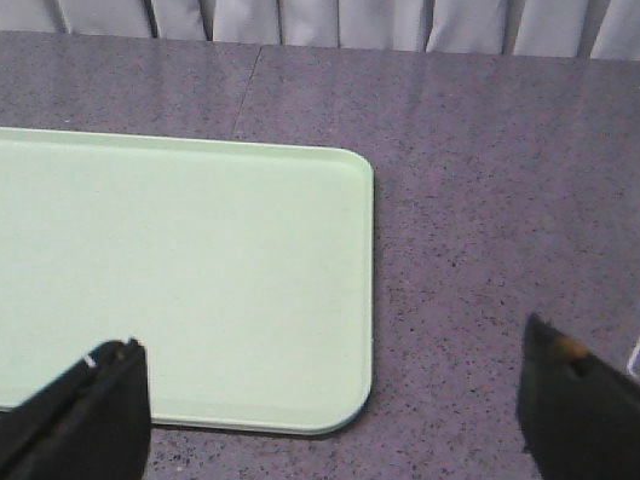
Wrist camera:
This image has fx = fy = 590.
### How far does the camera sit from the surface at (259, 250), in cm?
42.4

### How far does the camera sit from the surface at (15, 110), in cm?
57.0

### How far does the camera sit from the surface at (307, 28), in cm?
69.4

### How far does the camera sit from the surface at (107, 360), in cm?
10.3

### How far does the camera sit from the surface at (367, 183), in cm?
48.0

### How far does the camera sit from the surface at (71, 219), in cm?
44.1

